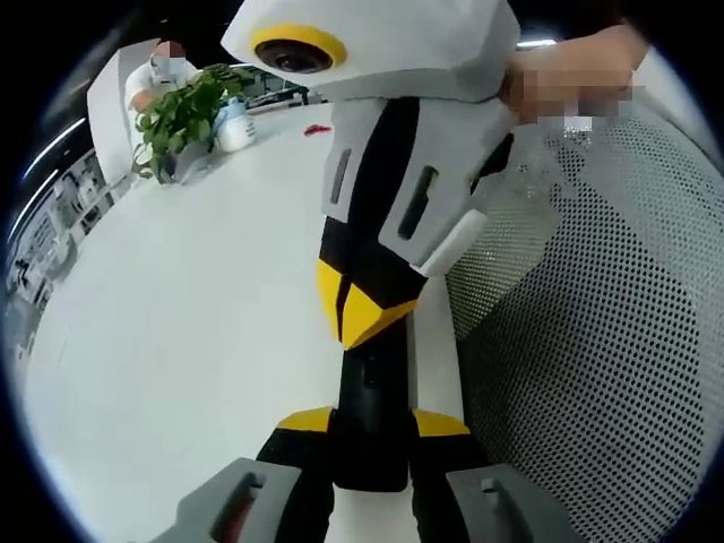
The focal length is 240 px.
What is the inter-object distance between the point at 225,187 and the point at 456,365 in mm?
431

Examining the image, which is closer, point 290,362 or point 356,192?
point 356,192

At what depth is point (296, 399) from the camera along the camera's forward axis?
0.468 feet

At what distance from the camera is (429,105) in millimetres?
60

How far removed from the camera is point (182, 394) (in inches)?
5.22

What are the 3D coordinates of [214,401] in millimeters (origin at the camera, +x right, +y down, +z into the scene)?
(-118, 89, 135)

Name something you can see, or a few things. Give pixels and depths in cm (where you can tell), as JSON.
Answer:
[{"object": "potted plant", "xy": [181, 120]}, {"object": "person", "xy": [167, 70]}, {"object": "white table", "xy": [192, 339], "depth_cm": 16.5}, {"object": "slim black remote control", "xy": [370, 391], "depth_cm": 11.0}, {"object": "bottle", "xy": [234, 127], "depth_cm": 43.4}]

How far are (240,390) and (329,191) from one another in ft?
0.486

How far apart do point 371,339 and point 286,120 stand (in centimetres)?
86.1

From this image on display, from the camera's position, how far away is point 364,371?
0.118m

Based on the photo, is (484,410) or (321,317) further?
(321,317)

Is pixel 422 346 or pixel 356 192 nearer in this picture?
pixel 356 192

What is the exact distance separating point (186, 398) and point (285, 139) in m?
0.573

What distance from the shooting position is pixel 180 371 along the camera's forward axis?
145 millimetres

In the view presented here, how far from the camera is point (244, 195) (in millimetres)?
314

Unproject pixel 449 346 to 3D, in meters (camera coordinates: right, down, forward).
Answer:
(0.058, 0.048, 0.168)

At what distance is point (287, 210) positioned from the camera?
0.278 m

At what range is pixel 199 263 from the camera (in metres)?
0.224
